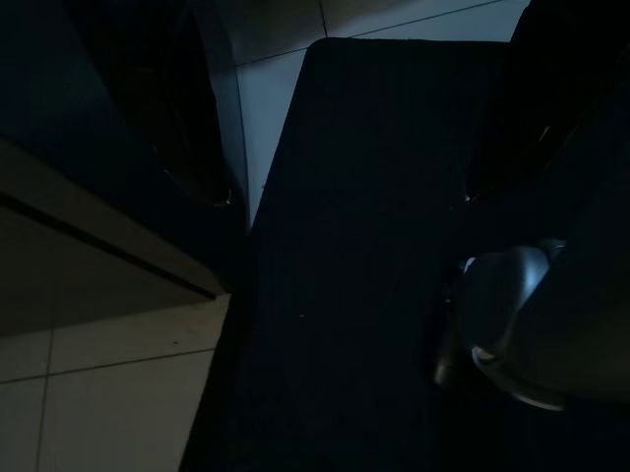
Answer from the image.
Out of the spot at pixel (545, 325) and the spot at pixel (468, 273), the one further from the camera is the spot at pixel (468, 273).
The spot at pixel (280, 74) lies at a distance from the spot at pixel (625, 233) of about 837 mm.
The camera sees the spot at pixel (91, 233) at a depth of 363 mm.
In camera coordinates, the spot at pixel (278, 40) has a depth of 899 mm.
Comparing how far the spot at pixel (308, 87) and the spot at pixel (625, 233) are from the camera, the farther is the spot at pixel (308, 87).
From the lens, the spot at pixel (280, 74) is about 870 mm away.
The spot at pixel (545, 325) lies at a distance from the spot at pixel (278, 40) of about 885 mm.
